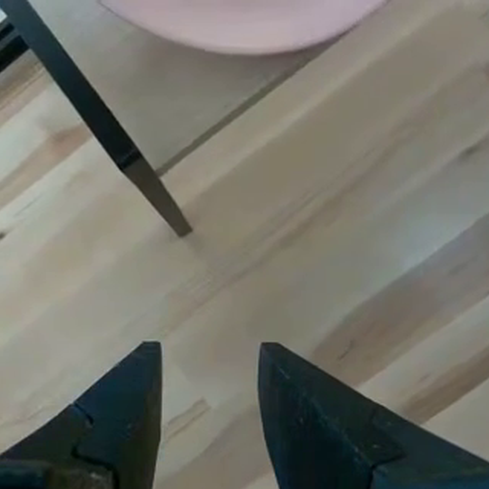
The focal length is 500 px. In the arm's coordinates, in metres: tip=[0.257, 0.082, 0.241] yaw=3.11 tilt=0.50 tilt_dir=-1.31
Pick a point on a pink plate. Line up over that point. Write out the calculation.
Pink plate: pixel (278, 35)
Where the gripper would land: (242, 348)
Offset right in the picture: about 0.022 m
Offset up in the picture: about 0.134 m
Picture right, in the arm's axes = (cos(yaw), sin(yaw)) = (cos(3.11), sin(3.11)) = (-1.000, 0.032)
Picture up, in the arm's axes = (-sin(yaw), cos(yaw)) = (-0.032, -1.000)
Move = offset right * picture right + offset up * picture up = 0.022 * (-1.000, 0.032) + 0.134 * (-0.032, -1.000) = (-0.026, -0.133) m
Target = tip + move = (0.257, 0.082) + (-0.026, -0.133) = (0.231, -0.051) m
Distance to move = sqrt((-0.026)^2 + (-0.133)^2) = 0.136 m
Already lined up (within 0.02 m)? 0.136 >= 0.02, so no
